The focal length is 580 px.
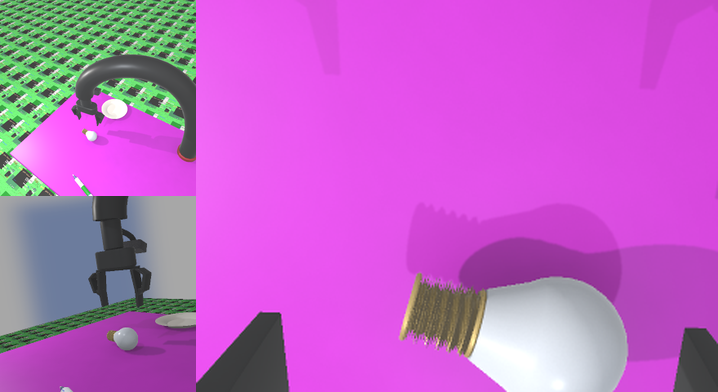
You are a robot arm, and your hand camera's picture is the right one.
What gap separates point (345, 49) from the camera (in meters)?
0.207

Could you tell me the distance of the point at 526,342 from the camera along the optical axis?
0.190 meters

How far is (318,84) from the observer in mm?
212

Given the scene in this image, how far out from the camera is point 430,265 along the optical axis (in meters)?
0.230

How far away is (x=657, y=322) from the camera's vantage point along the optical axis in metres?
0.231

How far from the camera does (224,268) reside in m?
0.237

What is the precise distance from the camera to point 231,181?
22.6 centimetres
